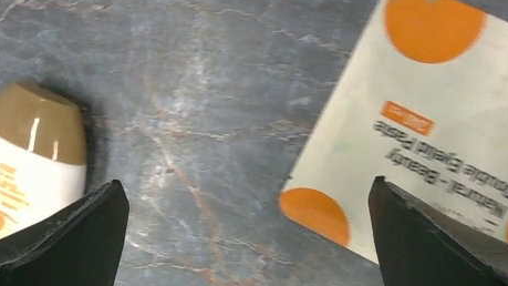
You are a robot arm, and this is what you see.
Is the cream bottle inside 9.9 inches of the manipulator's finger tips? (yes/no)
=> yes
